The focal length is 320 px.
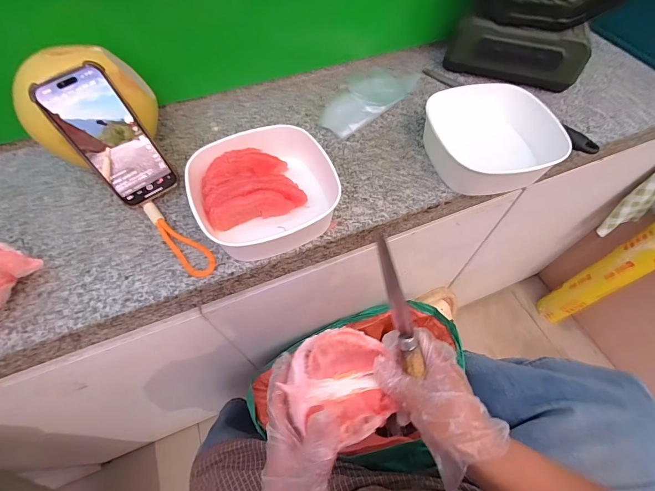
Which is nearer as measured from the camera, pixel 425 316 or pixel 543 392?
pixel 543 392

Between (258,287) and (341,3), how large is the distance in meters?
0.592

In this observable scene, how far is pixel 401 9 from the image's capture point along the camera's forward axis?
0.605 m

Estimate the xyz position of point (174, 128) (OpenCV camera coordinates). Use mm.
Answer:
(-233, -178, 486)

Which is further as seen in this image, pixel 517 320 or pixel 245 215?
pixel 517 320

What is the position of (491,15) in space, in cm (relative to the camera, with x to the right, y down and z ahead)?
(25.2, -35.4, 49.0)

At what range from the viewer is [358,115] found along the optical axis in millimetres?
477

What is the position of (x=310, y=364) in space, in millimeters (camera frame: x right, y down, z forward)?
(-16, 114, 305)

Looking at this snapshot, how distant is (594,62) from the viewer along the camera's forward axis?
1.905 ft

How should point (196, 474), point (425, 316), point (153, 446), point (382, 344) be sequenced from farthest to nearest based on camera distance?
point (153, 446) → point (425, 316) → point (196, 474) → point (382, 344)

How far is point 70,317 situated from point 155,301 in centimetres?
8.5

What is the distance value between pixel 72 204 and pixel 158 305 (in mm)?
193

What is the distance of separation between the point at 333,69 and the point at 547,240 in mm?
952

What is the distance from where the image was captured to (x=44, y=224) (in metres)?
0.392

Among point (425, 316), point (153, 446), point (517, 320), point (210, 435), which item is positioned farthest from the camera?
point (517, 320)

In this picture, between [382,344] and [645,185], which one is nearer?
[382,344]

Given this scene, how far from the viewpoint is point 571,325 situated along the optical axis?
1.147 meters

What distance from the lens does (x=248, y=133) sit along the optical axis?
0.409m

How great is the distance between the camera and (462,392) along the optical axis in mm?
288

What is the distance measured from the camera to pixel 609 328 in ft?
3.503

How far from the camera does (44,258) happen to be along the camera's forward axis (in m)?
0.367

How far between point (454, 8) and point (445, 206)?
0.389 m

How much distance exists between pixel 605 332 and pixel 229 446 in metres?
1.235
